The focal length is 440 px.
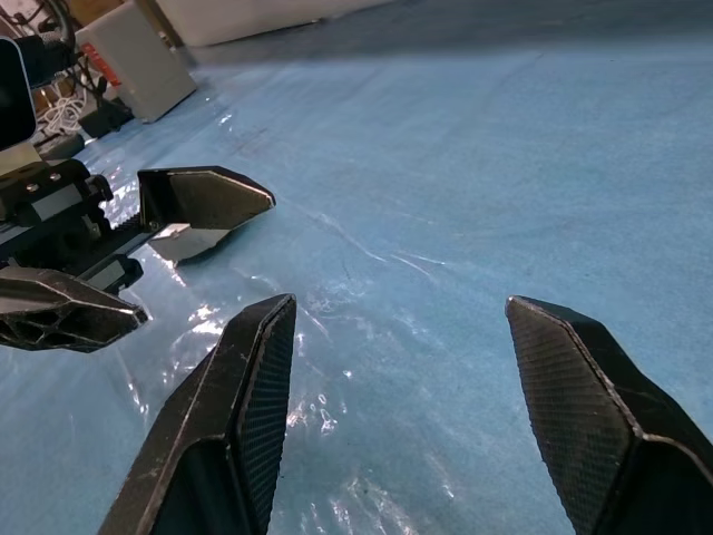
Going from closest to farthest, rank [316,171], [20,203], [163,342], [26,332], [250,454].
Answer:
[250,454] → [26,332] → [20,203] → [163,342] → [316,171]

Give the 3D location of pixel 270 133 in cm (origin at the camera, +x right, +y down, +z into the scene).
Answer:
(-9.6, -15.7, 50.1)

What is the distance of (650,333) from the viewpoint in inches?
6.82

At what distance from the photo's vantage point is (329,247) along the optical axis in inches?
11.85

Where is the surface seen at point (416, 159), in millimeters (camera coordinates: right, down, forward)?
(46, -84, 333)

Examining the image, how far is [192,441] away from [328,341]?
18.1cm

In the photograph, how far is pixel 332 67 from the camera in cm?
57.2

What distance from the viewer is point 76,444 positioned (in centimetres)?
26.8

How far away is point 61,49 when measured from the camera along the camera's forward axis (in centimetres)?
17.9

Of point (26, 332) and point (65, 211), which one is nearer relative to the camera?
point (26, 332)

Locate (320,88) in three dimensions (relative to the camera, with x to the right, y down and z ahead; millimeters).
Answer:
(-42, -222, 535)

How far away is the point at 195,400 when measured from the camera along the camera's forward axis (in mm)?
67

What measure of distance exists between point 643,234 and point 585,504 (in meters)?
0.175

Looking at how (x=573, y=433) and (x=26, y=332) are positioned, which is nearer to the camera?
(x=573, y=433)

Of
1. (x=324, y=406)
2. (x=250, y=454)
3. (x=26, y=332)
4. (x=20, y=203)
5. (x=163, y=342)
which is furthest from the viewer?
(x=163, y=342)

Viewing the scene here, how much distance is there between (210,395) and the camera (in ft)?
0.221

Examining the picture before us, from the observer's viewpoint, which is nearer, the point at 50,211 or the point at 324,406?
the point at 50,211

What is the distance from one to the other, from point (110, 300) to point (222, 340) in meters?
0.066

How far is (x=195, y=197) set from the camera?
0.192 m

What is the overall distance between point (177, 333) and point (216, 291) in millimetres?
40

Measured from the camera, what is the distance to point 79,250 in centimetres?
18.7

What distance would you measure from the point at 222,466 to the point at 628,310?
7.08 inches

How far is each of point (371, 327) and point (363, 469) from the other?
0.244 feet
